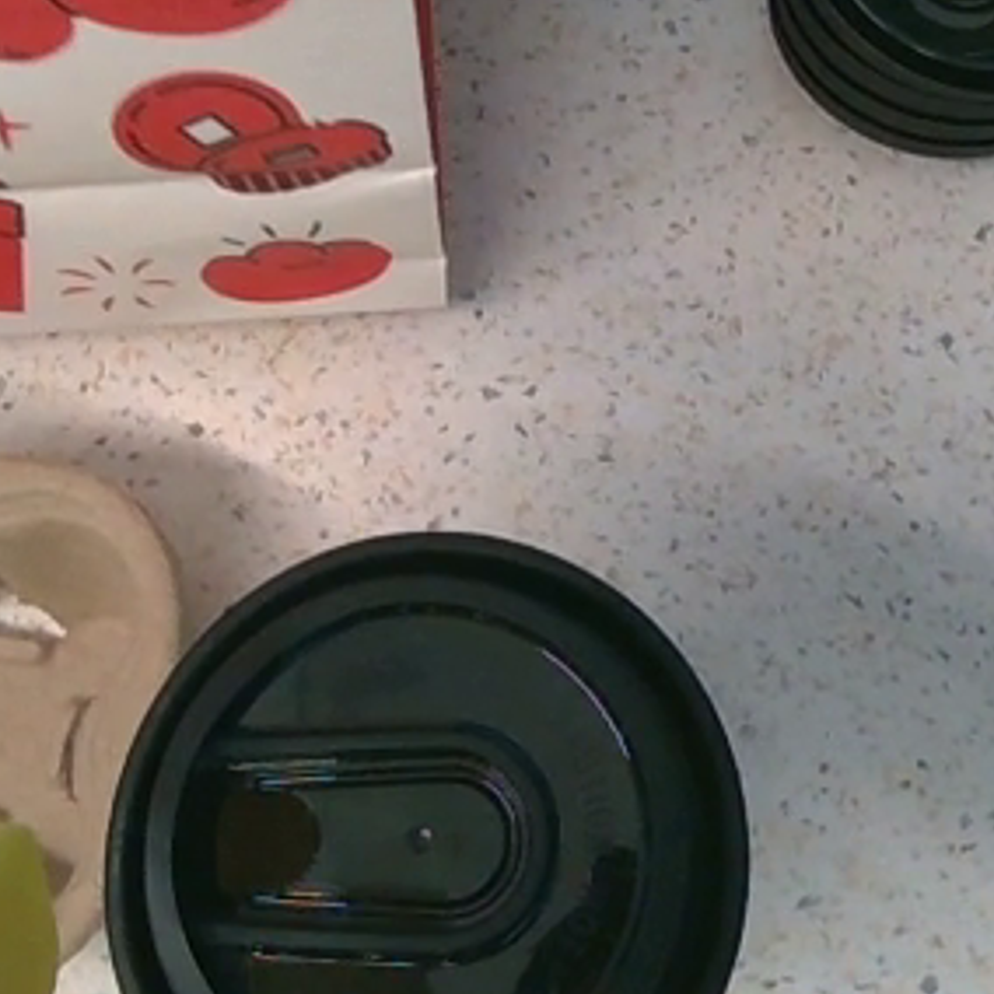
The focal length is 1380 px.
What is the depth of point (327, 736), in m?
0.186
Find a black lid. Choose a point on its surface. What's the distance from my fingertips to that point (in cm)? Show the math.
Where the fingertips would meet: at (585, 890), depth ≈ 9.3 cm
Black lid: at (432, 824), depth ≈ 18.2 cm
Ahead = object depth − fingertip depth = 18.2 − 9.3 = 8.9 cm
Right of the fingertips ≈ -1.9 cm
Down from the fingertips ≈ 2.4 cm
Distance = √(ahead² + right² + down²) = √(8.9² + (-1.9)² + 2.4²) = 9.4 cm
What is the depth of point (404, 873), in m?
0.181
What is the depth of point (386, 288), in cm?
31.6
